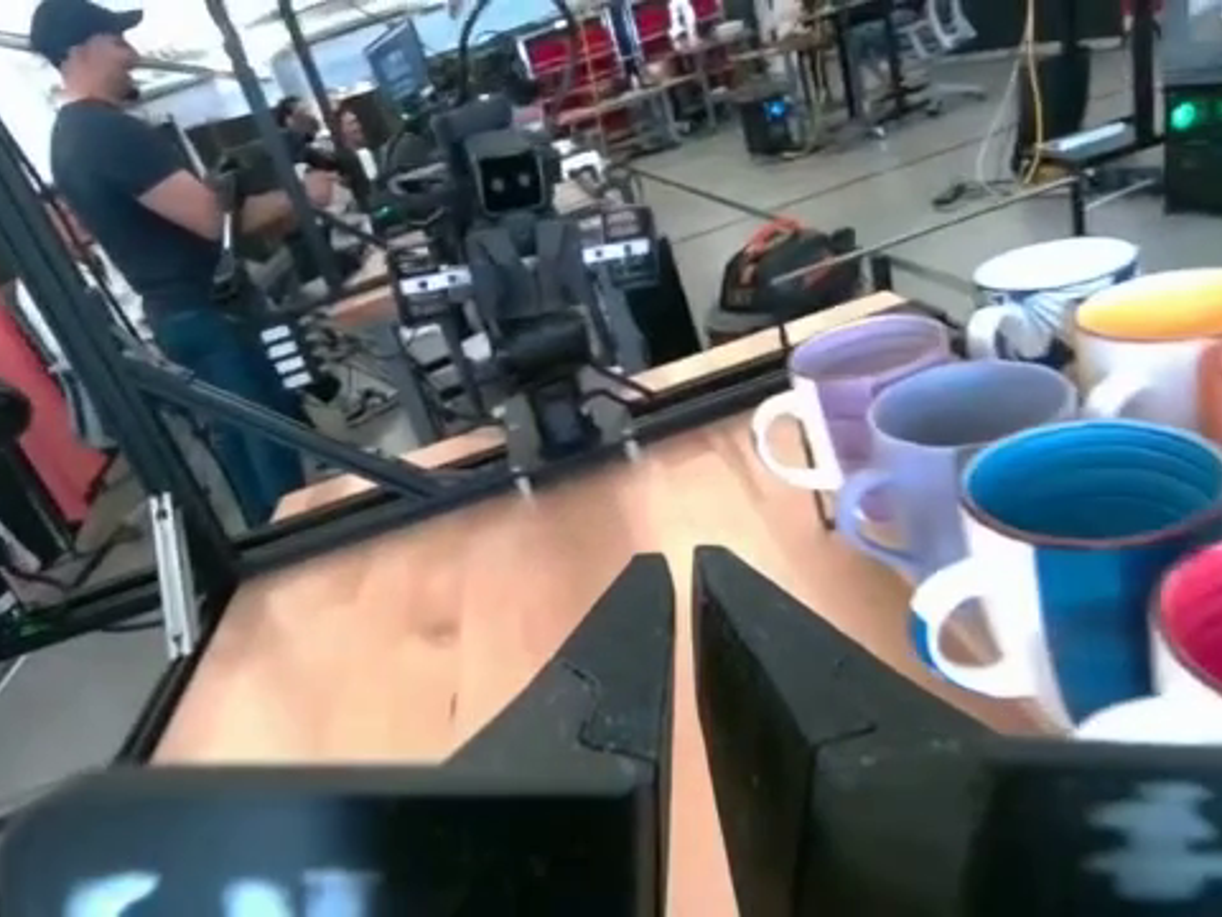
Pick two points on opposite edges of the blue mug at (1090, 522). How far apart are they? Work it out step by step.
Actual size: about 11.4 cm
Edge pixels: (1019, 696), (1132, 420)
Size in the image = sqrt((1132 - 1019)^2 + (696 - 420)^2) = 298 px
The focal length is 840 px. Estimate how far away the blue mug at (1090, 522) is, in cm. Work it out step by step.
Depth = focal length * actual size / size in the image = 840 * 11.4 / 298 = 32.1 cm
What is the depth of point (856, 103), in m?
5.143
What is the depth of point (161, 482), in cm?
75.1
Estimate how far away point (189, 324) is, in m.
2.073
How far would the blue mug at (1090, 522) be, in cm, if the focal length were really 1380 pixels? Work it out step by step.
Depth = focal length * actual size / size in the image = 1380 * 11.4 / 298 = 52.8 cm
